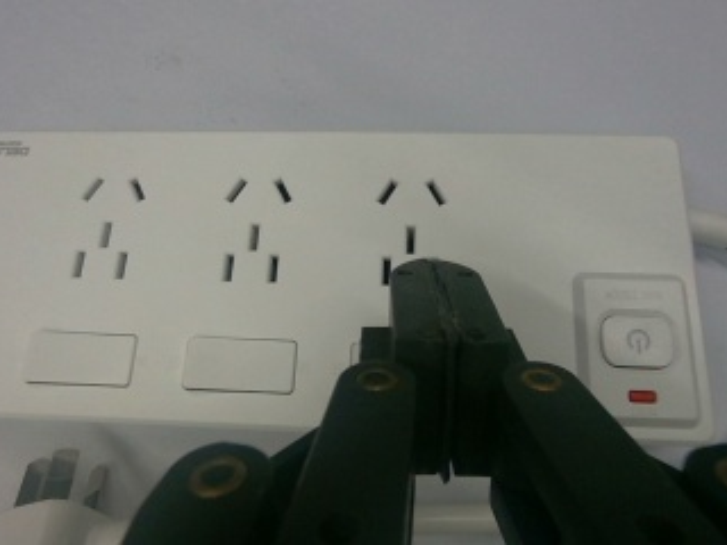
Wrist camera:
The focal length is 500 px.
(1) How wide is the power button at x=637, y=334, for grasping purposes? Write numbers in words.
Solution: Eighteen millimetres
